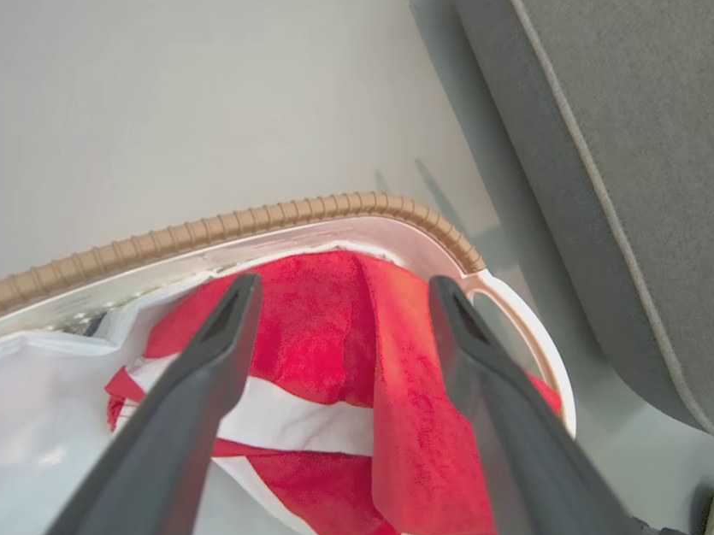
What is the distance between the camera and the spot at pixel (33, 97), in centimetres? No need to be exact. It's roughly 27 centimetres from the lens.
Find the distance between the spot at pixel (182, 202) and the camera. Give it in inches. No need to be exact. It's roughly 12 inches from the lens.
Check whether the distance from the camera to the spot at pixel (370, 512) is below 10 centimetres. Nope
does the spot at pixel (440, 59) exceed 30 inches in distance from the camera Nope
